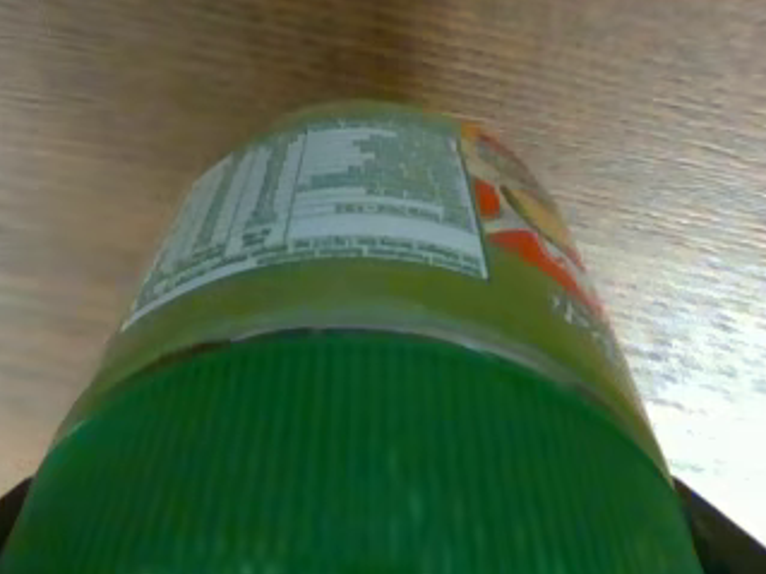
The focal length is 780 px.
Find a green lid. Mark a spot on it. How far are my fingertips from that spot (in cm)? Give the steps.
Where the fingertips would meet: at (337, 521), depth ≈ 9.5 cm
Green lid: at (337, 467), depth ≈ 5.7 cm
Ahead = object depth − fingertip depth = 5.7 − 9.5 = -3.8 cm
Right of the fingertips ≈ 0.0 cm
Down from the fingertips ≈ -1.8 cm
Total distance = √(ahead² + right² + down²) = √((-3.8)² + 0.0² + (-1.8)²) = 4.2 cm
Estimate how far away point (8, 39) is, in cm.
15.4
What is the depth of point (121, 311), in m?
0.179
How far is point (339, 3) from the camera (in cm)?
14.6
